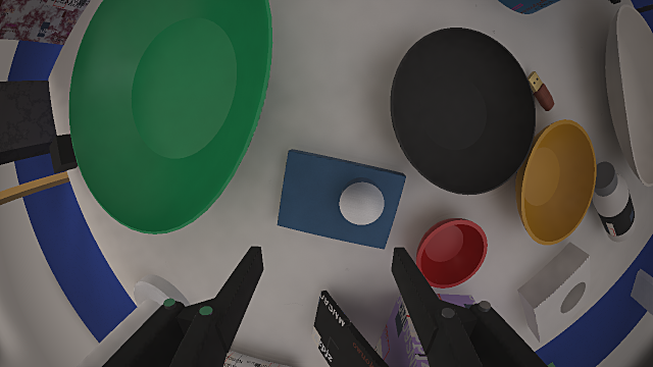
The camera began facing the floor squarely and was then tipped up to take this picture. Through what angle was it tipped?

About 15 degrees

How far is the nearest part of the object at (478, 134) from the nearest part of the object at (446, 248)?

About 2.0 cm

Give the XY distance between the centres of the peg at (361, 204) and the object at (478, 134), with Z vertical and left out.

About 8.7 cm

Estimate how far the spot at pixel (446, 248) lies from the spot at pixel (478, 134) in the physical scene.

About 8.8 cm

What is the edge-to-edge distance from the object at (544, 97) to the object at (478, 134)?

About 3.0 cm

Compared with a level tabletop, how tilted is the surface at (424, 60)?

About 41 degrees

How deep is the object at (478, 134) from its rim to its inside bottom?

About 2.9 cm

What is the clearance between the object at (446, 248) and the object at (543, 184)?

About 2.9 cm

